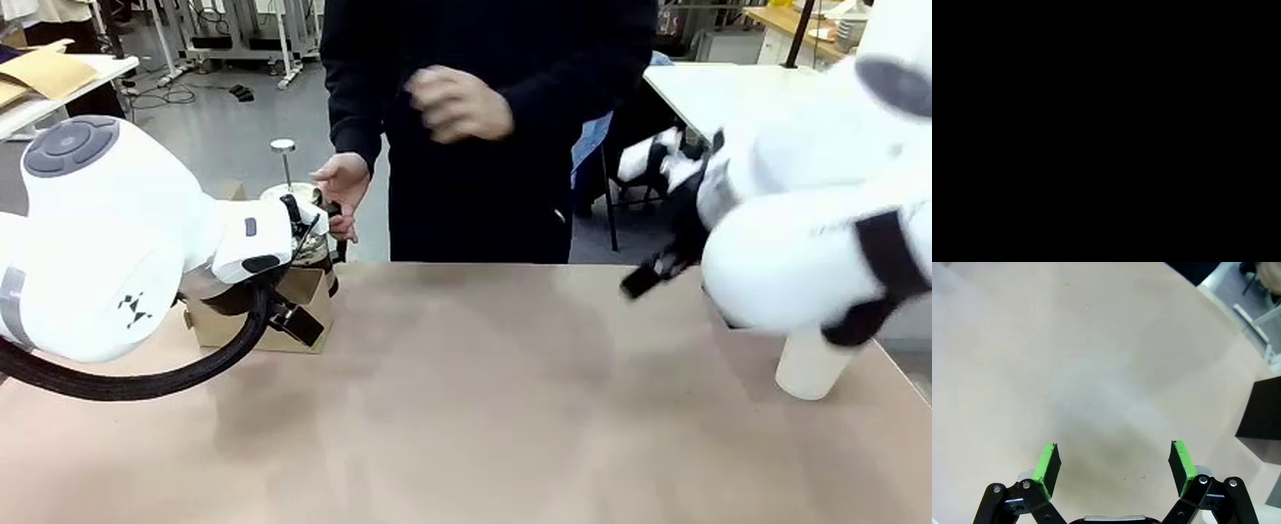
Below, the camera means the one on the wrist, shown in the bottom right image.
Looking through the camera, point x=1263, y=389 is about 26 cm away.
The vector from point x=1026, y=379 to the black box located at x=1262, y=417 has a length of 35 cm.
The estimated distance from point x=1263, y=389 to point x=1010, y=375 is 40 cm.
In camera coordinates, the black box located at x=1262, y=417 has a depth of 24 cm.
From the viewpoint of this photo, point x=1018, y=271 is 25 cm away.
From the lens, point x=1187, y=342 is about 28 cm away.
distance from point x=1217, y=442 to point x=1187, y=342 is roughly 16 cm
